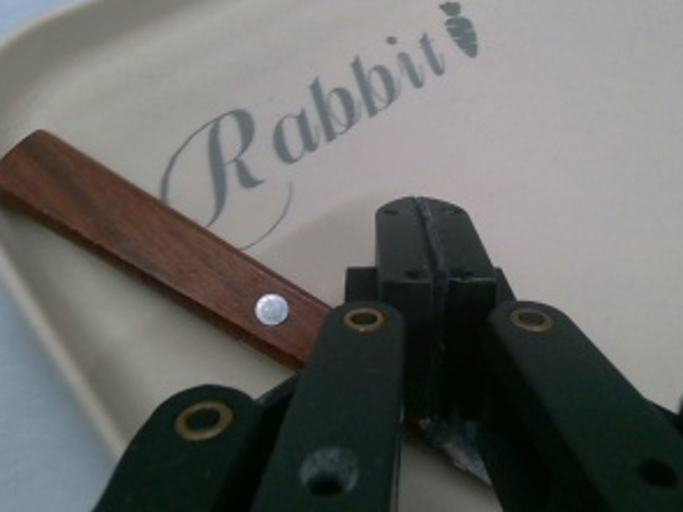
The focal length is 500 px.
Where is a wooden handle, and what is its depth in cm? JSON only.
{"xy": [47, 179], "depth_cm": 10.0}
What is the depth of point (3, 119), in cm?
10.8
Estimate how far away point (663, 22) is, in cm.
15.9
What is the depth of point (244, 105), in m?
0.123
